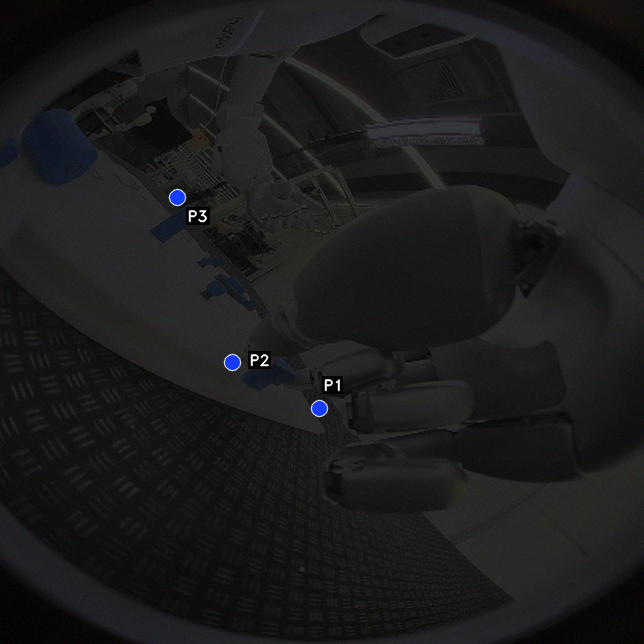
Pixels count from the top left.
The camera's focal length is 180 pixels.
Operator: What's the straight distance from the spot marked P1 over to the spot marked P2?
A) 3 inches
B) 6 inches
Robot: B) 6 inches
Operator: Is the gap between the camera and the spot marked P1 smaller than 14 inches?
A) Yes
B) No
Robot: A) Yes
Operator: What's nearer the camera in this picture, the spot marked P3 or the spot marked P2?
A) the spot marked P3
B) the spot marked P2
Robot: B) the spot marked P2
